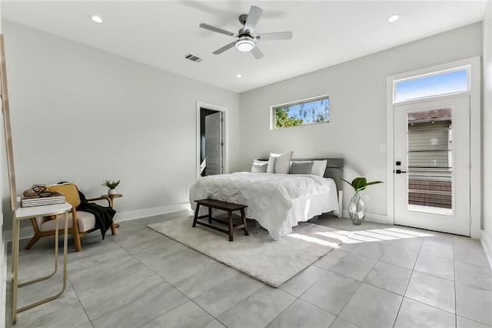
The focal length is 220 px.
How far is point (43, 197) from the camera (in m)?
1.836
